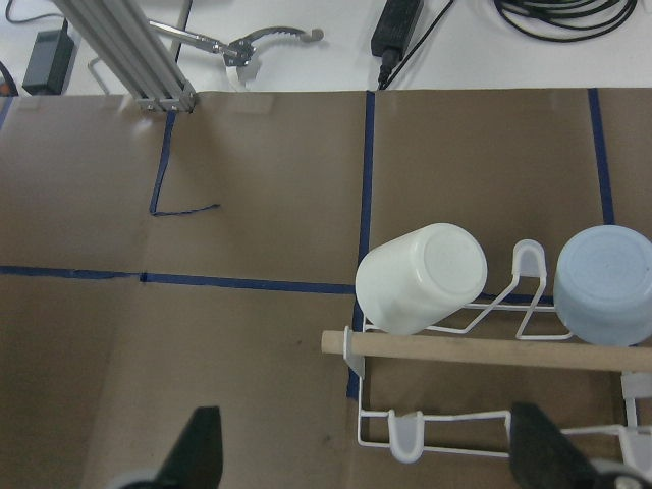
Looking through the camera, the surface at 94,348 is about 49.0 centimeters away.
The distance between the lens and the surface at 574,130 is 49.1 centimeters.
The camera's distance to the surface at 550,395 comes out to 41.1 centimeters.
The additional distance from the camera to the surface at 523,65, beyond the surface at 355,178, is 10.3 centimeters.
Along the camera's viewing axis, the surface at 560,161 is 48.3 centimeters out.
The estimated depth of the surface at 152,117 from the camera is 57.7 centimeters.
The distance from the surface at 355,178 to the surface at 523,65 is 29.5 centimeters.
